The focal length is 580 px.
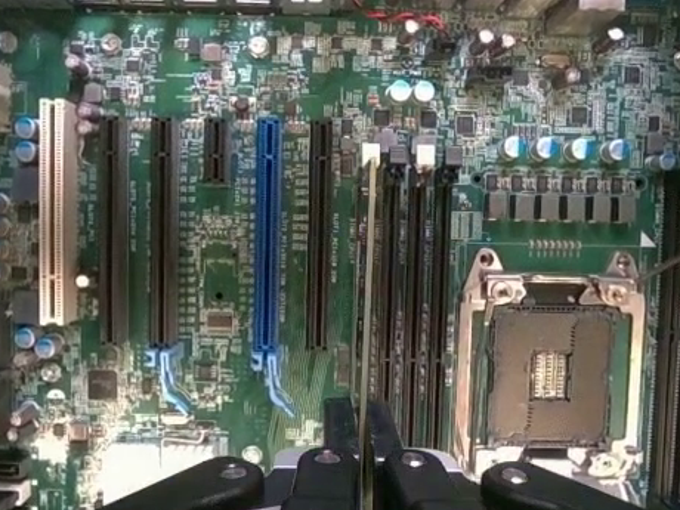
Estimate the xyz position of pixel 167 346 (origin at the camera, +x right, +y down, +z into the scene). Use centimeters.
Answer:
(-6.6, 3.5, 21.9)

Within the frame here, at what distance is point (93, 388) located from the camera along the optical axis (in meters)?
0.228

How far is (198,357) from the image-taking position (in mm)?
231

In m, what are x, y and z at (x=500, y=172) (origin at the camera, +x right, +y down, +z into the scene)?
(0.064, -0.033, 0.235)

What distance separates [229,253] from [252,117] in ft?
0.178

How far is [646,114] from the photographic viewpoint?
23.8 cm

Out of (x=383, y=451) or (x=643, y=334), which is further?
(x=643, y=334)

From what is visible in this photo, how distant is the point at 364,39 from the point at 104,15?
0.102m

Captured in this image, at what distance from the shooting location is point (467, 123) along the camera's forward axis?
233 mm

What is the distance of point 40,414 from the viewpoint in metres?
0.227

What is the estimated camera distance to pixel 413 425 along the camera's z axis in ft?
0.771

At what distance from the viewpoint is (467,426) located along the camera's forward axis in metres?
0.237

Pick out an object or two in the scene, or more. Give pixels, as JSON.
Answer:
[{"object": "ram", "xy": [367, 294]}]

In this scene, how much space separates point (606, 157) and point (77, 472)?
0.809 feet

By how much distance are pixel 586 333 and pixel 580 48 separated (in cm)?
11.4

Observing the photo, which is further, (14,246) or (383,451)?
(14,246)

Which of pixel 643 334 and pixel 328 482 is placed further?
pixel 643 334

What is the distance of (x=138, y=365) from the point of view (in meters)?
0.229
